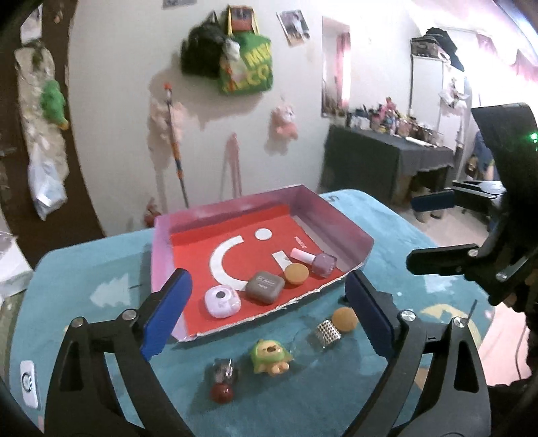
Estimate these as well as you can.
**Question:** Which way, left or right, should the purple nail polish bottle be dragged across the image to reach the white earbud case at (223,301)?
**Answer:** left

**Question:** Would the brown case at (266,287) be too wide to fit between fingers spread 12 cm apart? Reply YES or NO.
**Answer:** NO

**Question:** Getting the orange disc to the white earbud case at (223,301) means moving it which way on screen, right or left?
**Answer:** left

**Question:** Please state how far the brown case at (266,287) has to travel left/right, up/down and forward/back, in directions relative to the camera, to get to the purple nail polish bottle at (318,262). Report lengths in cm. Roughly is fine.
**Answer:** right 8; up 3; forward 4

